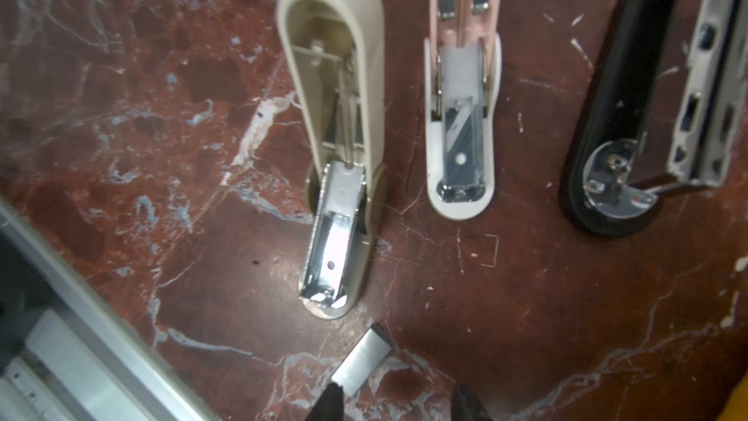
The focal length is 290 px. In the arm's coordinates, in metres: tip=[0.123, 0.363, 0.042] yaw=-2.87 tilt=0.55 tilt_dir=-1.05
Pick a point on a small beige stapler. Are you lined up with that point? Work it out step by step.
Small beige stapler: at (338, 175)
Where the gripper would land: (402, 360)
Offset right in the picture: about -0.021 m
Offset up in the picture: about 0.072 m
Picture right, in the arm's axes = (cos(yaw), sin(yaw)) = (cos(-2.87), sin(-2.87)) = (-0.963, -0.268)
Picture up, in the arm's axes = (-sin(yaw), cos(yaw)) = (0.268, -0.963)
Move = offset right * picture right + offset up * picture up = -0.021 * (-0.963, -0.268) + 0.072 * (0.268, -0.963) = (0.040, -0.064) m
New position = tip + move = (0.123, 0.363) + (0.040, -0.064) = (0.163, 0.299) m
Distance to move = sqrt(0.040^2 + (-0.064)^2) = 0.075 m
Lined up (within 0.02 m)? 0.075 >= 0.02, so no
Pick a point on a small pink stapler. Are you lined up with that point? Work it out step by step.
Small pink stapler: at (462, 131)
Where the gripper would land: (402, 360)
Offset right in the picture: about 0.027 m
Offset up in the picture: about 0.088 m
Picture right, in the arm's axes = (cos(yaw), sin(yaw)) = (cos(-2.87), sin(-2.87)) = (-0.963, -0.268)
Picture up, in the arm's axes = (-sin(yaw), cos(yaw)) = (0.268, -0.963)
Move = offset right * picture right + offset up * picture up = 0.027 * (-0.963, -0.268) + 0.088 * (0.268, -0.963) = (-0.002, -0.092) m
New position = tip + move = (0.123, 0.363) + (-0.002, -0.092) = (0.121, 0.271) m
Distance to move = sqrt((-0.002)^2 + (-0.092)^2) = 0.092 m
Lined up (within 0.02 m)? 0.092 >= 0.02, so no
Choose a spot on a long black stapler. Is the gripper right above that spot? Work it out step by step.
Long black stapler: at (622, 110)
Where the gripper would land: (402, 360)
Offset right in the picture: about 0.088 m
Offset up in the picture: about 0.096 m
Picture right, in the arm's axes = (cos(yaw), sin(yaw)) = (cos(-2.87), sin(-2.87)) = (-0.963, -0.268)
Picture up, in the arm's axes = (-sin(yaw), cos(yaw)) = (0.268, -0.963)
Move = offset right * picture right + offset up * picture up = 0.088 * (-0.963, -0.268) + 0.096 * (0.268, -0.963) = (-0.059, -0.116) m
New position = tip + move = (0.123, 0.363) + (-0.059, -0.116) = (0.064, 0.247) m
Distance to move = sqrt((-0.059)^2 + (-0.116)^2) = 0.130 m
Lined up (within 0.02 m)? 0.130 >= 0.02, so no
